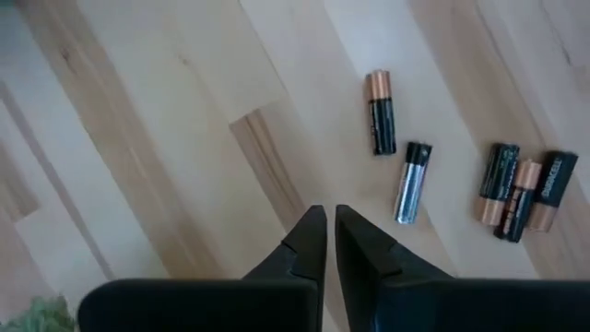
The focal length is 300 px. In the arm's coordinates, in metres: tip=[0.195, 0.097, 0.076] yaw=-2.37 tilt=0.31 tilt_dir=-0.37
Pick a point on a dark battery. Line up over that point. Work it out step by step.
Dark battery: pixel (378, 78)
Where the gripper would land: (332, 188)
Offset right in the image: about 0.027 m
Offset up in the image: about 0.066 m
Image right, in the arm's axes = (cos(yaw), sin(yaw)) = (cos(-2.37), sin(-2.37)) = (-0.717, -0.697)
Image up, in the arm's axes = (-sin(yaw), cos(yaw)) = (0.697, -0.717)
Move = offset right * image right + offset up * image up = 0.027 * (-0.717, -0.697) + 0.066 * (0.697, -0.717) = (0.027, -0.066) m
Target = tip + move = (0.195, 0.097) + (0.027, -0.066) = (0.222, 0.031) m
Length of the move = sqrt(0.027^2 + (-0.066)^2) = 0.071 m
Lined up before the move (within 0.02 m)? 0.071 >= 0.02, so no
